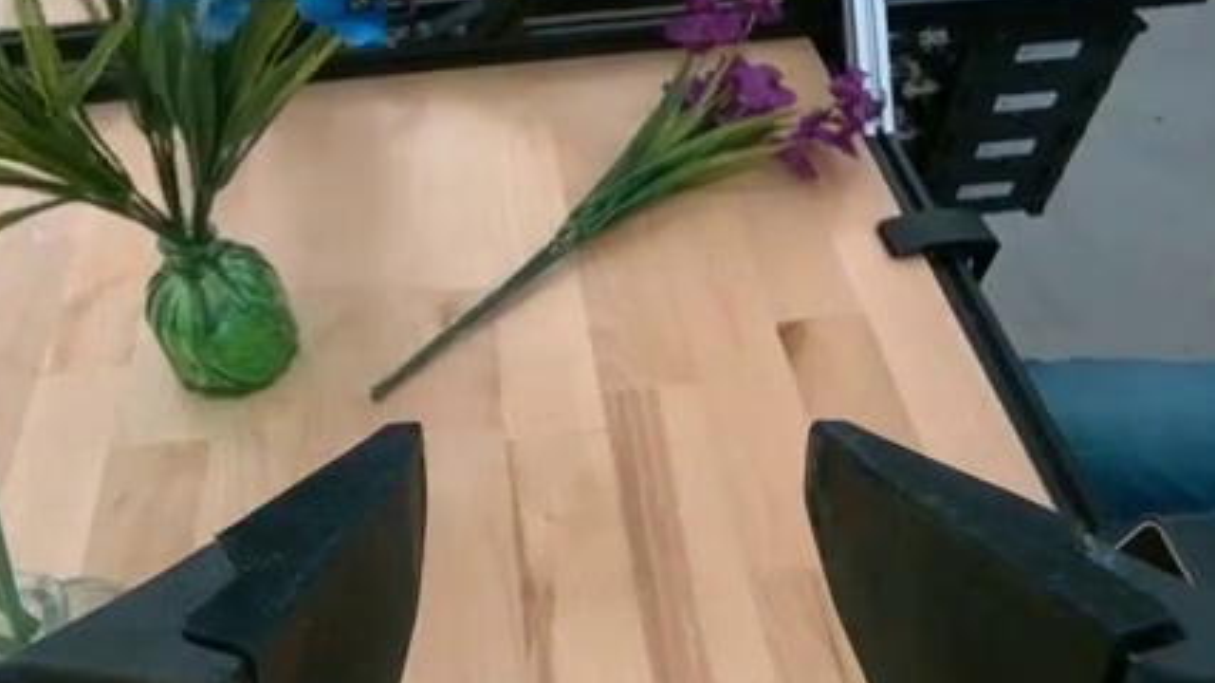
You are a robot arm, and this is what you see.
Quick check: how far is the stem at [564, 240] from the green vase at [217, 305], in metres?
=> 0.185 metres.
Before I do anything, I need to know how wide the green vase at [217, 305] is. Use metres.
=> 0.064 metres.
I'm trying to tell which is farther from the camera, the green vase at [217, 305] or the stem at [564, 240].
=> The stem.
